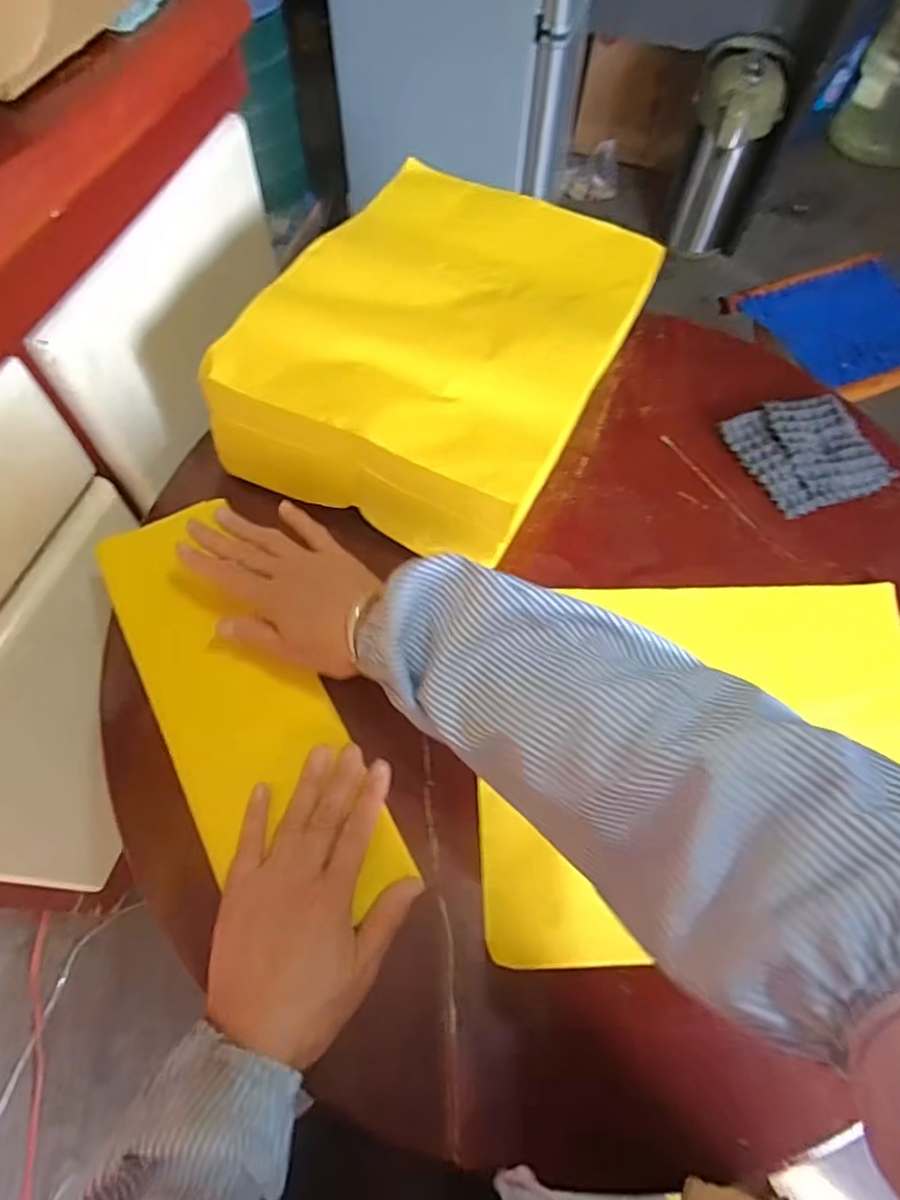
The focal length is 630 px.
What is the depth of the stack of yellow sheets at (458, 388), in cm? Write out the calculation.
Endpoints: (236, 318), (561, 455)
Actual size ≈ 31.0 cm
Size in the image = √((561 - 236)² + (455 - 318)²) = 353 px
Distance = focal length · actual size / size in the image = 630 · 31.0 / 353 = 55.3 cm
